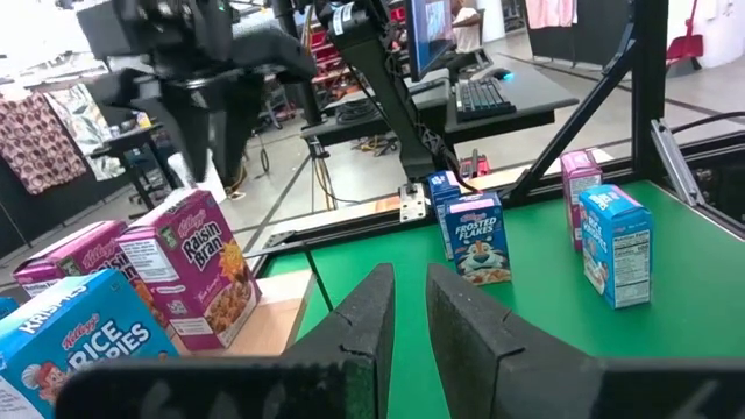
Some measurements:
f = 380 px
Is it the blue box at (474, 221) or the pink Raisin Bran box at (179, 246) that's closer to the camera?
pink Raisin Bran box

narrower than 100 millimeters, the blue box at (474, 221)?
yep

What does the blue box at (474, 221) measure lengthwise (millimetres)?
126

